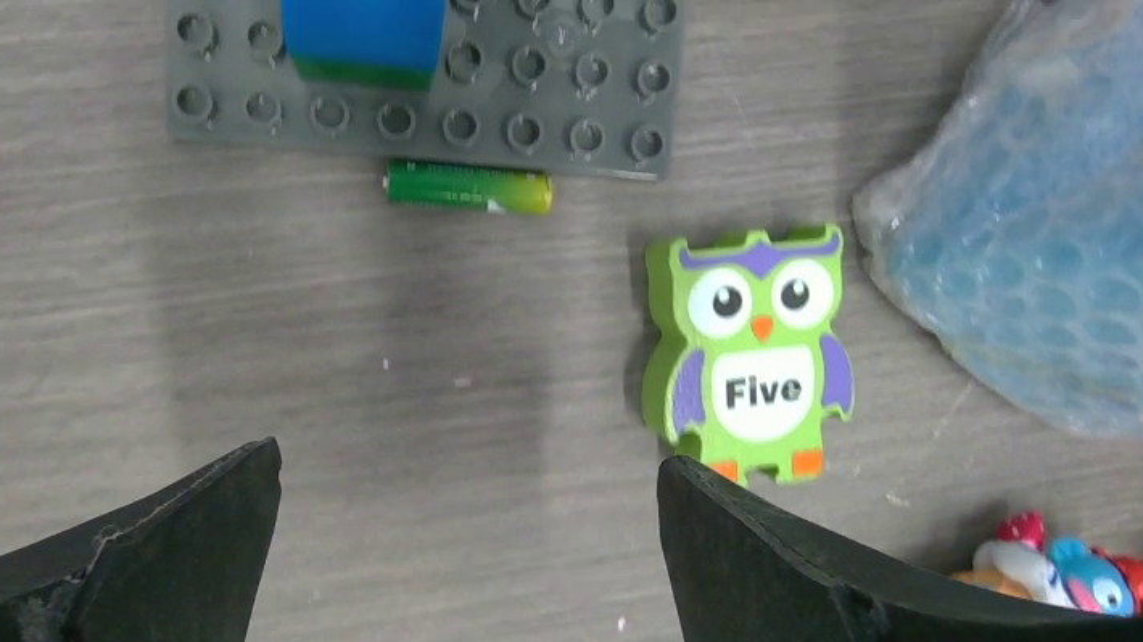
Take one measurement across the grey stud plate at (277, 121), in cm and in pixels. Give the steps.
True size ≈ 12.4 cm
Opposite edges: (168, 90), (675, 90)
Apparent size = 675 - 168 = 507 px
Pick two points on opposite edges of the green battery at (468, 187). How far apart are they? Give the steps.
True size ≈ 4.4 cm
Opposite edges: (383, 179), (553, 196)
Apparent size = √((553 - 383)² + (196 - 179)²) = 171 px
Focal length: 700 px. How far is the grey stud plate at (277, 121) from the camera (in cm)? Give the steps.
Depth = focal length · true size / apparent size = 700 · 12.4 / 507 = 17.1 cm
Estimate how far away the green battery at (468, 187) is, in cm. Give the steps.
Depth = focal length · true size / apparent size = 700 · 4.4 / 171 = 18.0 cm
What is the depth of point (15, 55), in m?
0.169
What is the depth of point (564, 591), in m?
0.211
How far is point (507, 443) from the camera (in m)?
0.201
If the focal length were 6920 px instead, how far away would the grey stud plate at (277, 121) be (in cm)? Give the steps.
Depth = focal length · true size / apparent size = 6920 · 12.4 / 507 = 169.2 cm
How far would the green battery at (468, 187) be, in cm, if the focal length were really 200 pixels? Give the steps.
Depth = focal length · true size / apparent size = 200 · 4.4 / 171 = 5.1 cm
